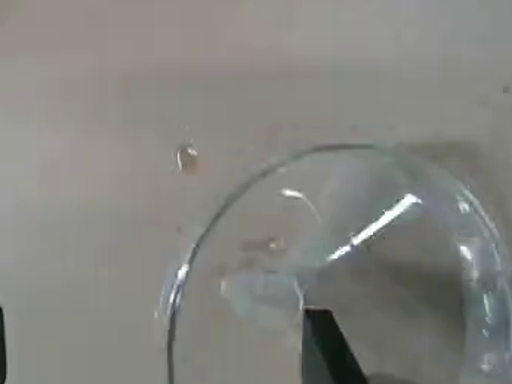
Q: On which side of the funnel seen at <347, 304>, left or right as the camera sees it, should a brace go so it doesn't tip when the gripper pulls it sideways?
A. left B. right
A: A
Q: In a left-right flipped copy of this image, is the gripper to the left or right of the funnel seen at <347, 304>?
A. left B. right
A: B
